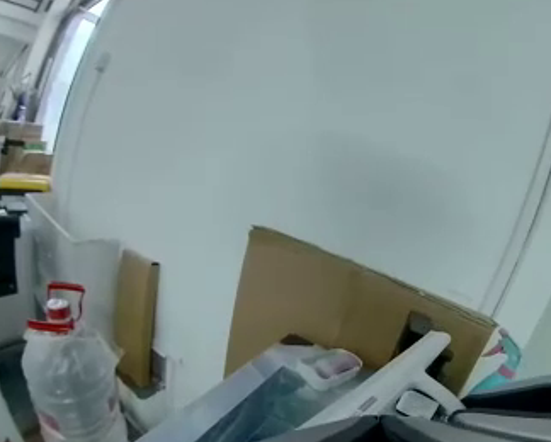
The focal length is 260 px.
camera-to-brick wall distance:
not in view
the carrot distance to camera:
not in this picture
